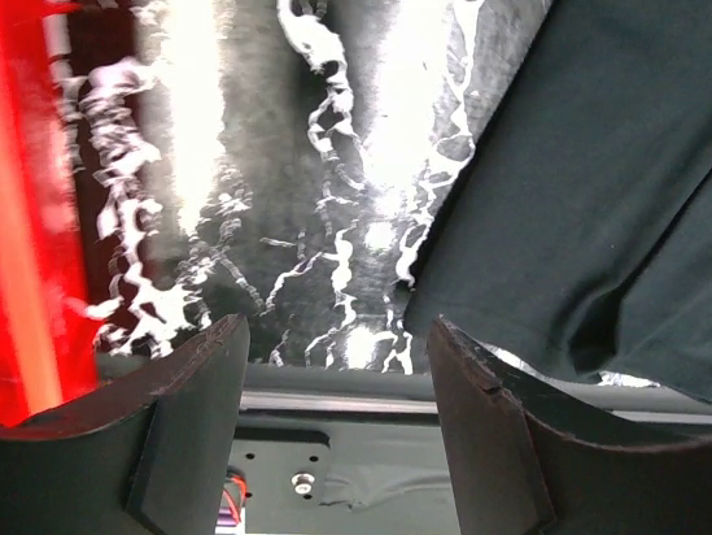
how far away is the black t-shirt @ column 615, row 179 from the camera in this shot 24.5 cm
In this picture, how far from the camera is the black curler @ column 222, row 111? I don't see a black curler.
